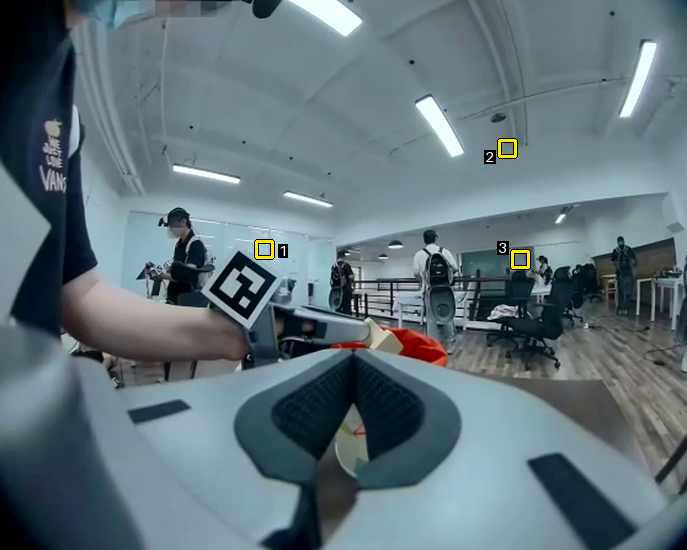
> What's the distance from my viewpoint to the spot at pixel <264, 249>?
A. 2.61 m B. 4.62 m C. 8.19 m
B.
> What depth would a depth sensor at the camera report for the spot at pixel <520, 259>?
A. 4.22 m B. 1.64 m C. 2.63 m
A.
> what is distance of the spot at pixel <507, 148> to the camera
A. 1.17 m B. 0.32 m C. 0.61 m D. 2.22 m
D.
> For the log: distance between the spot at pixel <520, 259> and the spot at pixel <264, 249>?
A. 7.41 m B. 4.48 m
A.
